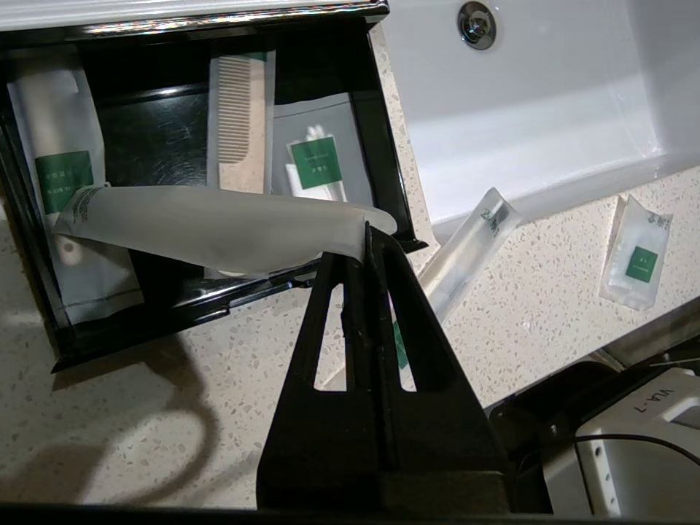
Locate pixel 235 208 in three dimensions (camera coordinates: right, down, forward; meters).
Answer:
(-0.034, -0.016, 0.138)

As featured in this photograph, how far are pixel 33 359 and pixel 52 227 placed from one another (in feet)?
0.242

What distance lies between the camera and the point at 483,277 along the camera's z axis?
379 mm

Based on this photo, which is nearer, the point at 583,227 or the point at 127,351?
the point at 127,351

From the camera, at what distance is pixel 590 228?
1.426 ft

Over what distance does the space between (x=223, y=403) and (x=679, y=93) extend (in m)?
0.668

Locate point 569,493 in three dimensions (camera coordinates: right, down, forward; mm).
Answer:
(230, 242, 507)

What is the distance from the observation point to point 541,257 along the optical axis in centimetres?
40.7

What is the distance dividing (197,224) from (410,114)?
424 millimetres

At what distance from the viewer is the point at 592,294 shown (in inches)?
17.08

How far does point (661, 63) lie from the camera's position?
63.0 centimetres

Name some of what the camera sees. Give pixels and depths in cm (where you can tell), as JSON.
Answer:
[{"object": "small pack", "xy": [316, 161], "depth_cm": 30.0}, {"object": "green-labelled packet", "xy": [63, 179], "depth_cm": 23.3}, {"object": "drawer", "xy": [11, 189], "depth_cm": 21.2}, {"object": "comb", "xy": [238, 121], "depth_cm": 27.8}, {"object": "clear-wrapped toothbrush packet", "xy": [204, 230]}, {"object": "small white sachet", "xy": [636, 256], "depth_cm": 44.4}]

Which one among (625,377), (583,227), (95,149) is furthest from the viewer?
(625,377)

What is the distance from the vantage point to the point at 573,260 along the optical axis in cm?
42.4

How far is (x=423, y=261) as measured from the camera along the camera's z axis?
0.356m

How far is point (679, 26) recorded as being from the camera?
603 millimetres

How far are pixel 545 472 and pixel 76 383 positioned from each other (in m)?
0.453

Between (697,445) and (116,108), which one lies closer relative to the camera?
(116,108)
